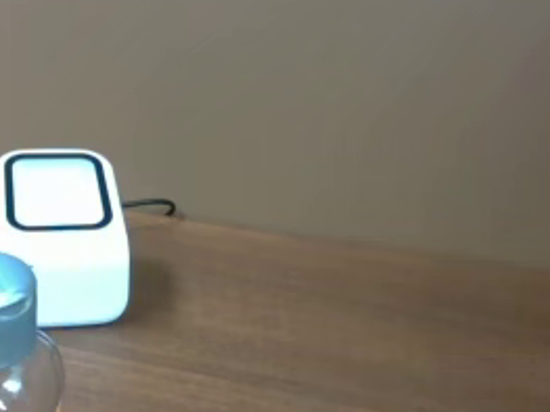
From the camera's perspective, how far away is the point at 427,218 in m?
0.63

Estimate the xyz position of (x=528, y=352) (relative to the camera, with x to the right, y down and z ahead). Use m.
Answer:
(0.174, 0.104, 0.506)

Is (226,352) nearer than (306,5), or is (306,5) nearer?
(226,352)

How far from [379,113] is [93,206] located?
0.863 ft

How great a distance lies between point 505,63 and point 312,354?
0.29 m

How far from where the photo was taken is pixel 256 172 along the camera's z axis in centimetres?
62.4

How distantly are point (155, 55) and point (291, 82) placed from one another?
0.12 meters

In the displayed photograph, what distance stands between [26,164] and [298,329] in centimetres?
23.0

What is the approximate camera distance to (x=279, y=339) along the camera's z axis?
472mm

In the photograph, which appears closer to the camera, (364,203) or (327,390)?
(327,390)

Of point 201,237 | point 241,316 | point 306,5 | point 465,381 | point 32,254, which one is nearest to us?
point 32,254

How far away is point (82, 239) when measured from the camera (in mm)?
436

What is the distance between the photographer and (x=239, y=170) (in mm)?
624

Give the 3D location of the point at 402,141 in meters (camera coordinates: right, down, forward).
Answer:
(0.105, -0.054, 0.608)

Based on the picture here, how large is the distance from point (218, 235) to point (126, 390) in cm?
24.0

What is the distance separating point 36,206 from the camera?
0.45 metres

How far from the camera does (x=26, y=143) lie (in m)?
0.62

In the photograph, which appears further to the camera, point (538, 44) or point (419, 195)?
point (419, 195)

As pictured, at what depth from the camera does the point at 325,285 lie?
555 millimetres

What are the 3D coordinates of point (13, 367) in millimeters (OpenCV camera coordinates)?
(-76, 47, 186)

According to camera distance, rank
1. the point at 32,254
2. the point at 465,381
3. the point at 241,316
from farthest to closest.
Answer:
1. the point at 241,316
2. the point at 465,381
3. the point at 32,254

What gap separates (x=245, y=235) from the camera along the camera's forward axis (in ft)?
2.04

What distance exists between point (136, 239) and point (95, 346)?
0.547 feet
